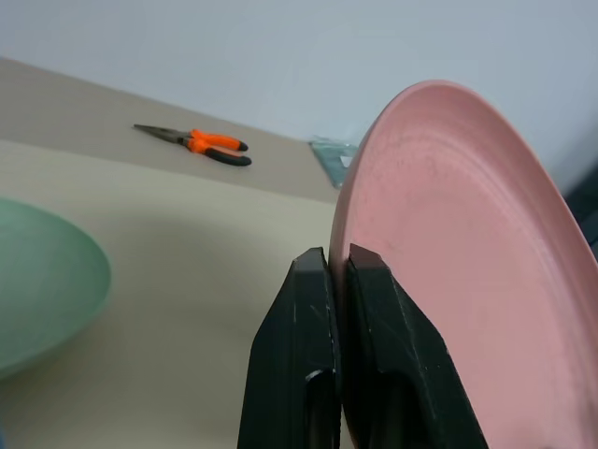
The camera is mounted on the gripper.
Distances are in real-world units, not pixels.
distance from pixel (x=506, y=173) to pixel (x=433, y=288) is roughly 10.2 centimetres
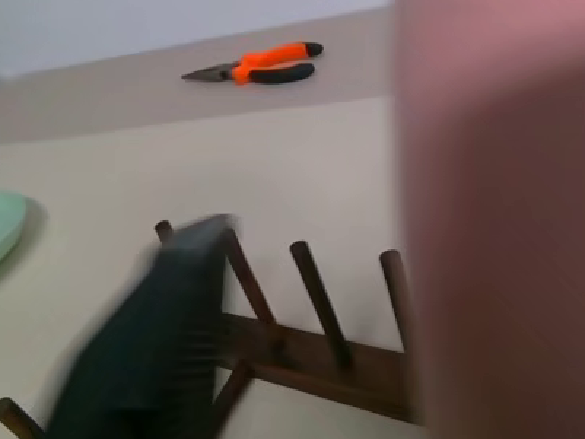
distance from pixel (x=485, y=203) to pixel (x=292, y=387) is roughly 21.4 centimetres
